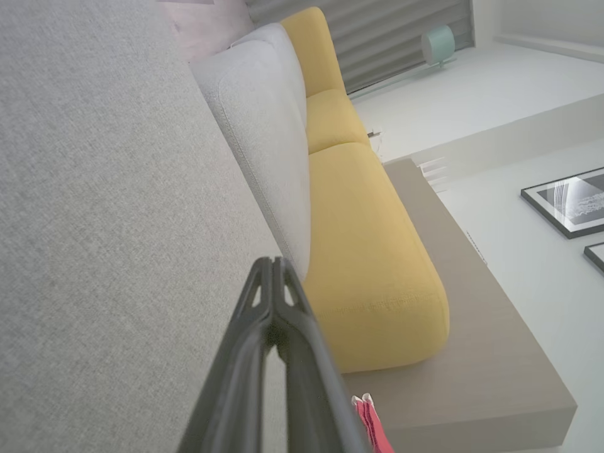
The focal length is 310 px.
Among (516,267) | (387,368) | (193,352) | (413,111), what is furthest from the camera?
(413,111)

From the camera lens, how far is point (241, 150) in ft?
1.987

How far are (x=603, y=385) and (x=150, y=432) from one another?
1296mm

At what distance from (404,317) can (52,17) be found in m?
0.837

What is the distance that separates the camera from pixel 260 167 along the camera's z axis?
2.151 ft

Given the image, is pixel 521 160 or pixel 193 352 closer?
pixel 193 352

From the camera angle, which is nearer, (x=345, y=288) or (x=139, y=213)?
(x=139, y=213)

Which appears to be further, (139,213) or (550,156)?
(550,156)

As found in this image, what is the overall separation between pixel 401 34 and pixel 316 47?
1.295 metres

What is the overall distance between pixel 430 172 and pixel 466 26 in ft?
7.954

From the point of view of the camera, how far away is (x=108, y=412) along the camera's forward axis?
14.3cm

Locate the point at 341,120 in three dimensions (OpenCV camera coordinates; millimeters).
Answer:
(238, -651, 1951)

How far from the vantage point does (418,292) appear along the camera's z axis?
80.2 centimetres

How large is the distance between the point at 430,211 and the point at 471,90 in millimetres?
1538

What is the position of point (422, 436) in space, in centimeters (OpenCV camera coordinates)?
(33.2, 57.7, 83.9)

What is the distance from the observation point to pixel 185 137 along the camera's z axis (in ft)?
0.962

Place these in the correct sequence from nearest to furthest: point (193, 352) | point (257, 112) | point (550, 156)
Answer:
point (193, 352), point (257, 112), point (550, 156)

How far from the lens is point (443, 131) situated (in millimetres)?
2096

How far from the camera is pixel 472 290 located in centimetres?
109.5

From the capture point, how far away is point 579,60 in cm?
229.8

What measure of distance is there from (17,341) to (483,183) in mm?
2234

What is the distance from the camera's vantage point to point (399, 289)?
0.808m

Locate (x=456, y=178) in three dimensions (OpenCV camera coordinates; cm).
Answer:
(98.1, -30.6, 207.3)
